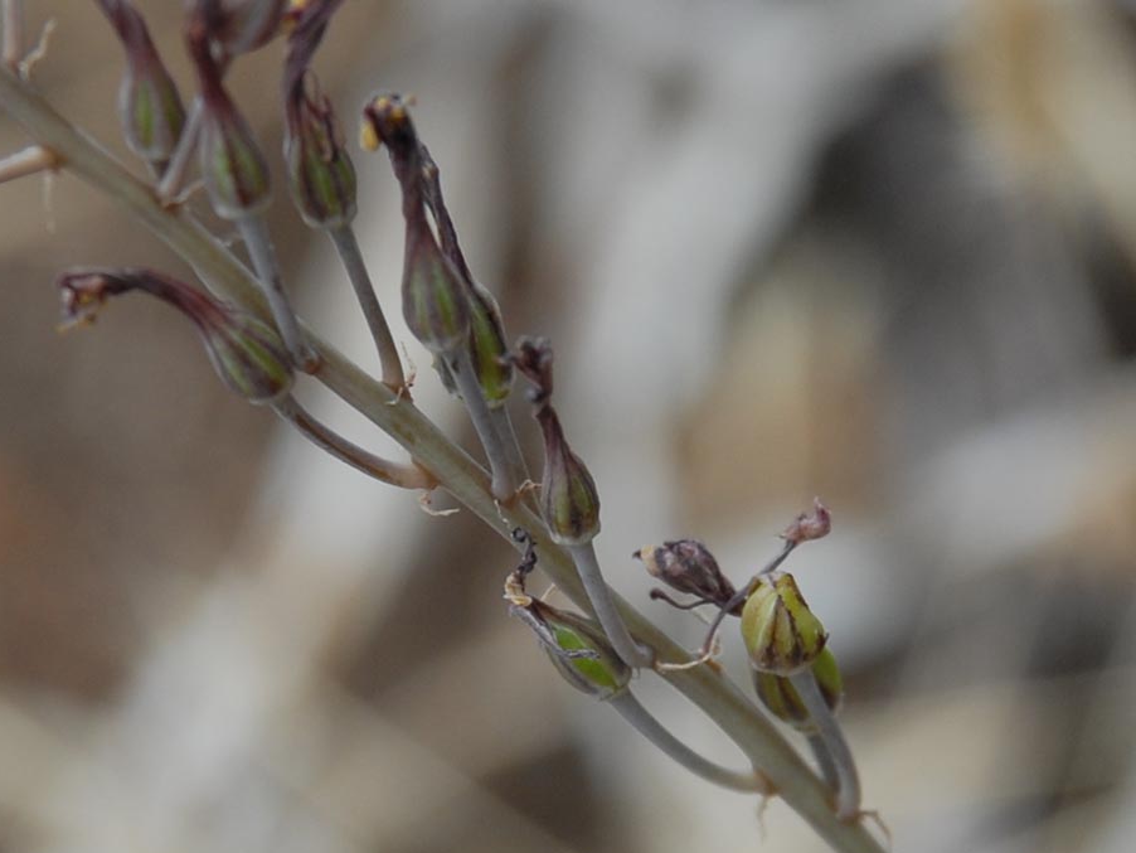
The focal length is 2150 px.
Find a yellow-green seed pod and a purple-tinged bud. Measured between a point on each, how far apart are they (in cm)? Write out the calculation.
Yellow-green seed pod: pixel (781, 626), depth ≈ 12.2 cm
Purple-tinged bud: pixel (209, 316), depth ≈ 11.5 cm
Difference in the image plane ≈ 3.6 cm
Depth difference = 12.2 - 11.5 = 0.7 cm
Total distance = sqrt(difference in the image plane^2 + depth difference^2) = sqrt(3.6^2 + 0.7^2) = 3.7 cm
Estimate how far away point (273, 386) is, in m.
0.116
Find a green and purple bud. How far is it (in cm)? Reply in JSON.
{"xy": [421, 243], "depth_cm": 11.6}
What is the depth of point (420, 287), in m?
0.116
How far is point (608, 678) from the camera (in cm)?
12.3
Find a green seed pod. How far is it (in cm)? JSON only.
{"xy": [318, 158], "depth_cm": 11.6}
